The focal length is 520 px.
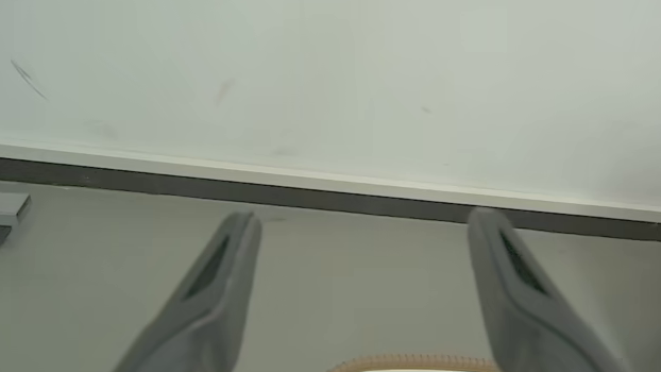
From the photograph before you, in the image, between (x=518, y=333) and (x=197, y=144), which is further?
(x=197, y=144)

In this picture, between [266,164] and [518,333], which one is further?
[266,164]

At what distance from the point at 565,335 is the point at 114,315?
2.196 ft

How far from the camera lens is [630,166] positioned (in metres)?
0.802

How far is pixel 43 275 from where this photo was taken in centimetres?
68.6

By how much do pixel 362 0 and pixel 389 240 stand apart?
0.365 m

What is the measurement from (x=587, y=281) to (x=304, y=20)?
1.916 ft

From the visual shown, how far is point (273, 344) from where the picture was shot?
0.649m

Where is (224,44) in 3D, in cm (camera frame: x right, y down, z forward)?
(-13.9, -18.7, 68.6)

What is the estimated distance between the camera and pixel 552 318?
0.256 ft

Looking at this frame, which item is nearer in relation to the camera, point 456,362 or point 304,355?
point 456,362

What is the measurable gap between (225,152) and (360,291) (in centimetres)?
28.9

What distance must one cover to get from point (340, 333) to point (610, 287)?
44.4 cm

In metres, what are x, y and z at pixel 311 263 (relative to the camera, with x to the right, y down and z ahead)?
(-0.027, 0.113, 0.762)

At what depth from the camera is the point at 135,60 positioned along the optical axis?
27.66 inches

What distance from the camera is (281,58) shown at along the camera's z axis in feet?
2.291

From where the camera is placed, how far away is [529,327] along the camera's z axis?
79 mm

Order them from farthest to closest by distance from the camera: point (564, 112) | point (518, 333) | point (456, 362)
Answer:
point (564, 112), point (456, 362), point (518, 333)

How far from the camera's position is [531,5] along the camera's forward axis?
651 mm

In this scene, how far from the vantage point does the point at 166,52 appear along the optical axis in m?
0.695

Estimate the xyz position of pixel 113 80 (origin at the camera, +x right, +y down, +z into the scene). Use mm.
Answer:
(-298, -146, 720)

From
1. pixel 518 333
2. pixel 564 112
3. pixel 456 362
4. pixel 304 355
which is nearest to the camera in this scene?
pixel 518 333

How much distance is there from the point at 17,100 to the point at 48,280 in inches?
10.26
